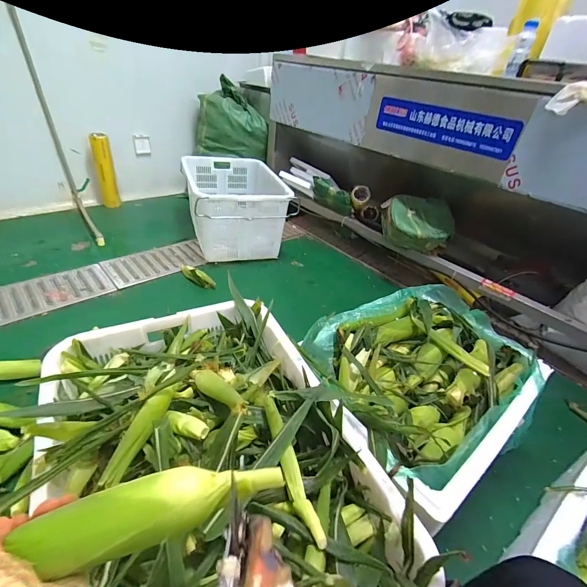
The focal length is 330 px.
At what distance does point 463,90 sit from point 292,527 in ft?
5.050

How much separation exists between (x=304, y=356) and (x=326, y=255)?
1184 millimetres

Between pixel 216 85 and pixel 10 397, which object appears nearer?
pixel 10 397

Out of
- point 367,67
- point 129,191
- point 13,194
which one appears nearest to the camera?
point 367,67

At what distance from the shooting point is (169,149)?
219.8cm

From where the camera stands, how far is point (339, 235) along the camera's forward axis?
2.029 metres

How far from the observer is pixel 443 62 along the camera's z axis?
1.266 metres

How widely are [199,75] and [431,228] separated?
1.790 metres

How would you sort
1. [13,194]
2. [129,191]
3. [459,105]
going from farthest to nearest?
[129,191], [13,194], [459,105]

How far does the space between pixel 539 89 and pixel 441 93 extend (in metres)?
0.363

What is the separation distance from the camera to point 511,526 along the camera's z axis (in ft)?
2.621

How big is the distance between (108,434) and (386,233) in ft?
4.649

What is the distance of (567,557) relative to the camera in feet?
1.581

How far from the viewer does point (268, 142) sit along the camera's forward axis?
2.090m

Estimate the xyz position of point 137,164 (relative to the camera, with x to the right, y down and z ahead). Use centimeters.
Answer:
(-100.0, -82.7, 210.6)

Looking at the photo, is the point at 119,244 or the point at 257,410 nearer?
the point at 257,410

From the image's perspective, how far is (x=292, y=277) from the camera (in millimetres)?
1624

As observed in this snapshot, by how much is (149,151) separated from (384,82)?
58.91 inches

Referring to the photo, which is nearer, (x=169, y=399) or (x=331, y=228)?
(x=169, y=399)

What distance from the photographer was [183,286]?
4.843 feet

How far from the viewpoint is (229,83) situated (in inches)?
80.20

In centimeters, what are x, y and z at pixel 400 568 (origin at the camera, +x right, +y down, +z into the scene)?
(15.6, 40.0, 47.9)

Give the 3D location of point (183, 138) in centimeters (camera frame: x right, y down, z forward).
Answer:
(-74.5, -104.9, 223.2)
